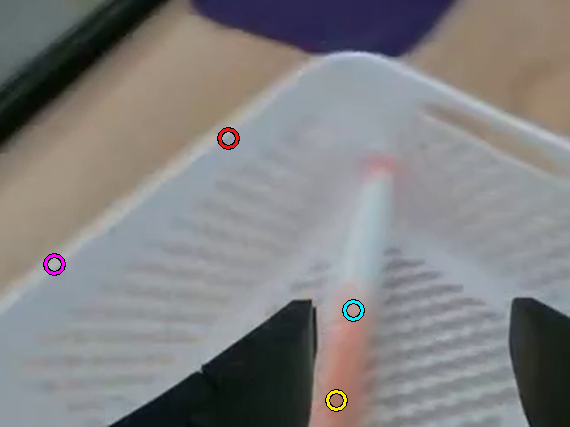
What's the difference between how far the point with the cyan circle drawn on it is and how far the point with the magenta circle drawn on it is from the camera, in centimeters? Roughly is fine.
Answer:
6
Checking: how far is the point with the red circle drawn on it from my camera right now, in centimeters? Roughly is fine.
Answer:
21
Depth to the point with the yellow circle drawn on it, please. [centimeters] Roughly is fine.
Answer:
21
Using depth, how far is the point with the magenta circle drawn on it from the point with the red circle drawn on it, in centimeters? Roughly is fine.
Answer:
7
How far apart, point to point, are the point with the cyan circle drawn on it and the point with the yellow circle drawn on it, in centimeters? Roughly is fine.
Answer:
4
